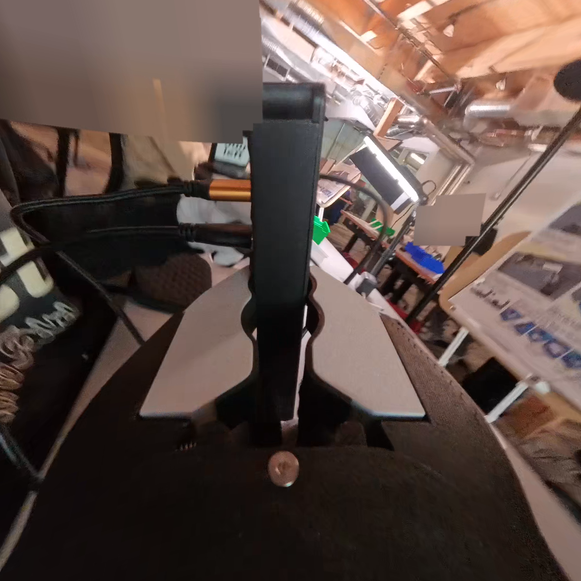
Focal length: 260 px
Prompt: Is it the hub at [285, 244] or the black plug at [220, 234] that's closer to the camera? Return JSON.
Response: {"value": "hub"}

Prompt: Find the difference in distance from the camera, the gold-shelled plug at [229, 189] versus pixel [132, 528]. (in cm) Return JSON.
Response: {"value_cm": 6.6}

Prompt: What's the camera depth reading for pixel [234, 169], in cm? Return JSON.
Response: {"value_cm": 29.0}

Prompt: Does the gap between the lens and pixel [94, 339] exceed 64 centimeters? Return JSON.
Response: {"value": false}

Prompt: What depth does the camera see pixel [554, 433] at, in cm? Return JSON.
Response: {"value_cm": 265.4}

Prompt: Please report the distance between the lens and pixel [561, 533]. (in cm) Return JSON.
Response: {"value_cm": 42.2}

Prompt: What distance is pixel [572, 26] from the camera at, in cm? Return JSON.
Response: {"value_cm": 276.7}

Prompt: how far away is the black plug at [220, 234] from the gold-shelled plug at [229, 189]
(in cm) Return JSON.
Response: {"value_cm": 2.1}

